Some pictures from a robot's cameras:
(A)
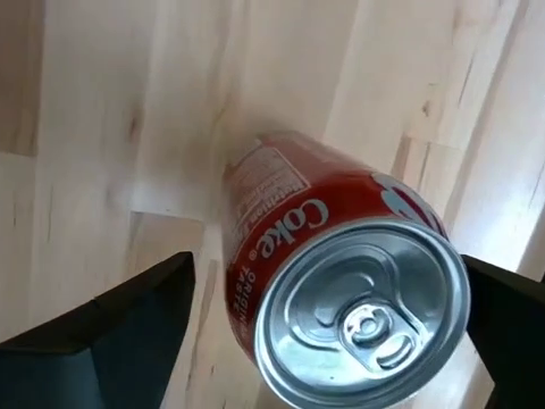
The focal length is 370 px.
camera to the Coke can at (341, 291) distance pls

8.3 cm

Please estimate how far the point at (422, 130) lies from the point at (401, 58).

4.1 cm

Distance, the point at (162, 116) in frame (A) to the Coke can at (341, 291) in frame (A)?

13.5 cm

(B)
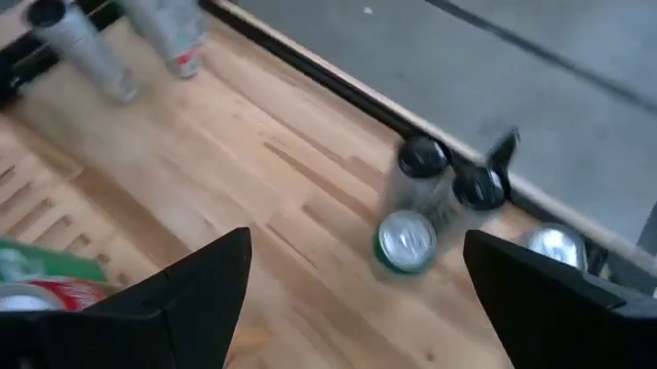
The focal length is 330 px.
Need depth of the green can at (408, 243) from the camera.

31.1 cm

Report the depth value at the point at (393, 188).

35.4 cm

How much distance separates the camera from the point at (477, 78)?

161.0 cm

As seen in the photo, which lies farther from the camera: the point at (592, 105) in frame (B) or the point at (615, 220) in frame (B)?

The point at (592, 105) in frame (B)

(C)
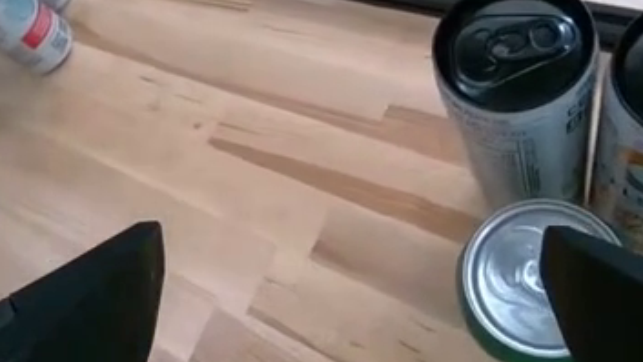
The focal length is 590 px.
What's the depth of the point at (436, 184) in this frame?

35.6 cm

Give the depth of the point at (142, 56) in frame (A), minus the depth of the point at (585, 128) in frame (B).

-131.5 cm

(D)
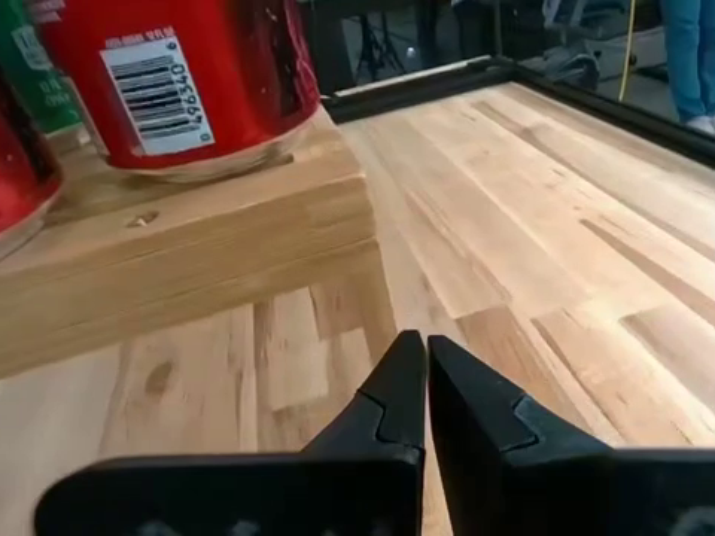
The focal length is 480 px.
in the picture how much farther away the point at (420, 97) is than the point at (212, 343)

38.1 cm

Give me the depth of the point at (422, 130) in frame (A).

20.2 cm

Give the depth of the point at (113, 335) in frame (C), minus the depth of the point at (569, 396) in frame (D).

-16.3 cm

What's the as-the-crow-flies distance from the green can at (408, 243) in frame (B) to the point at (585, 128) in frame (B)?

161.7 cm

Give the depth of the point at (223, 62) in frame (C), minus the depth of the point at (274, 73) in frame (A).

26.9 cm

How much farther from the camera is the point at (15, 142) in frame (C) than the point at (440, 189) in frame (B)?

18.3 cm

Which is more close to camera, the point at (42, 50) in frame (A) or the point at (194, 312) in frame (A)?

The point at (42, 50) in frame (A)

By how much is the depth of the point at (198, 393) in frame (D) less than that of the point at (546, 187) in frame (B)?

107.4 cm

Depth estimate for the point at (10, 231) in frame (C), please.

46.7 cm

